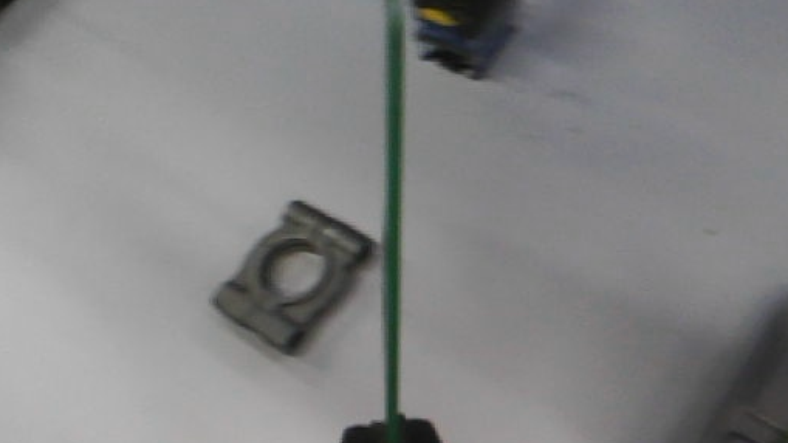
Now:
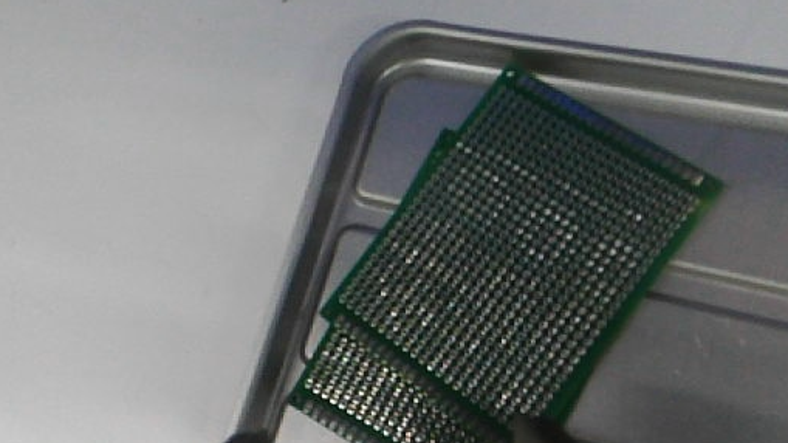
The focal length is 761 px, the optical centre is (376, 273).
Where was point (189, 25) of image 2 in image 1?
[619, 222]
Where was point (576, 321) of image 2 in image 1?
out of view
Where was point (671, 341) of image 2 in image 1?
out of view
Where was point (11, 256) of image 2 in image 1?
[434, 361]
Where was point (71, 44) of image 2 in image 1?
[513, 205]
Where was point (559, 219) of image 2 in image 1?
out of view
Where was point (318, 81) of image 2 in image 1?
[729, 304]
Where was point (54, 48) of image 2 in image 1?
[498, 205]
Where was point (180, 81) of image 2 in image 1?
[604, 265]
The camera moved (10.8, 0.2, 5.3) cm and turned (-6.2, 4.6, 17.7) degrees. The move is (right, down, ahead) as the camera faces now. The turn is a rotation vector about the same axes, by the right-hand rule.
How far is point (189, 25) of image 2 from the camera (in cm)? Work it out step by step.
Same point in image 1: (619, 222)
Lens distortion: small
Corrected for the turn = (619, 222) rotated by (6.2, -4.6, -17.7) degrees = (519, 79)
Parallax in x = 519 - 189 = 330 px
Pixels from centre = 519 - 376 = 143 px
Depth = (focal length * move right - pixels from centre * move ahead) / parallax = (761 * 10.8 - 143 * 5.3) / 330 = (8218.8 - 757.9) / 330 = 7460.9 / 330 = 22.6 cm
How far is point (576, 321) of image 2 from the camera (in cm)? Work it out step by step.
Same point in image 1: out of view, so can't triangulate
Depth by eye ≈ 17.7 cm
